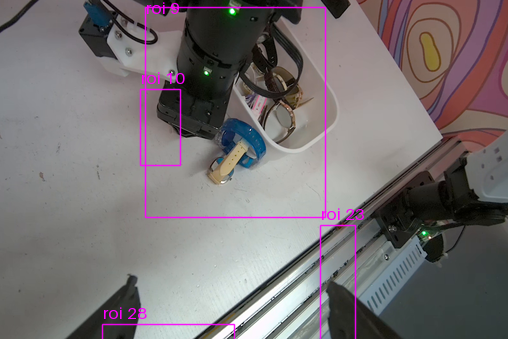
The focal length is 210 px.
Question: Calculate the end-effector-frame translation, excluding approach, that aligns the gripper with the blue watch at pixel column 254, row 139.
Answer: 1.3 in right; 0.0 in up

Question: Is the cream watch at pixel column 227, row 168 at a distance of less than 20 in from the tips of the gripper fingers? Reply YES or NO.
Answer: YES

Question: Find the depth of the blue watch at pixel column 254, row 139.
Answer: 11.1 in

